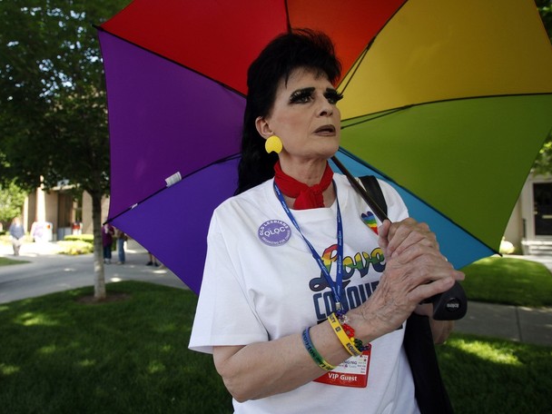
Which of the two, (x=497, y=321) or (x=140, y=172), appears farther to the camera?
(x=497, y=321)

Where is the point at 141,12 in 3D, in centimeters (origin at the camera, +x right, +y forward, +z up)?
(-61, 178, 88)

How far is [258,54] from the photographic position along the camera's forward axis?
1.80 meters

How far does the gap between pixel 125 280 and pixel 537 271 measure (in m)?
11.3

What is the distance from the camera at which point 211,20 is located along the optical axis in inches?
70.0

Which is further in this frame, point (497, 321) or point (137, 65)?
point (497, 321)

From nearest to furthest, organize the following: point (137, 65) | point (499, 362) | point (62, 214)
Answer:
point (137, 65) → point (499, 362) → point (62, 214)

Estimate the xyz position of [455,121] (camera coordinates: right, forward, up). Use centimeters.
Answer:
(85, 189, 41)

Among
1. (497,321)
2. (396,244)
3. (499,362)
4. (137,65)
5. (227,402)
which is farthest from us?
(497,321)

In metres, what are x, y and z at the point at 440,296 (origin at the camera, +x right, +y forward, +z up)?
(0.45, 1.07, -0.24)

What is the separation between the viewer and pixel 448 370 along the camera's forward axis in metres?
4.20

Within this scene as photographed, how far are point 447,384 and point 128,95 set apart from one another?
3860 millimetres

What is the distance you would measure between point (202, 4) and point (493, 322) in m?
6.26

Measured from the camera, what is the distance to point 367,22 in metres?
1.80

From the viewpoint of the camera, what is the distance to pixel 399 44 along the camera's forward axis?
1.82 meters

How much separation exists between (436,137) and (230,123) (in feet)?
3.36

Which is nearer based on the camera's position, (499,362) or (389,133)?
(389,133)

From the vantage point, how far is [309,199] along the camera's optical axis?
5.00 ft

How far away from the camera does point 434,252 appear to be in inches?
44.2

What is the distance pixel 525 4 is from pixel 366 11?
635 millimetres

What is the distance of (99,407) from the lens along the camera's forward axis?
3590 millimetres

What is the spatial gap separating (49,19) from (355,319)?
672cm

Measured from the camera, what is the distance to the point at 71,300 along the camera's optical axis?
7.63 metres
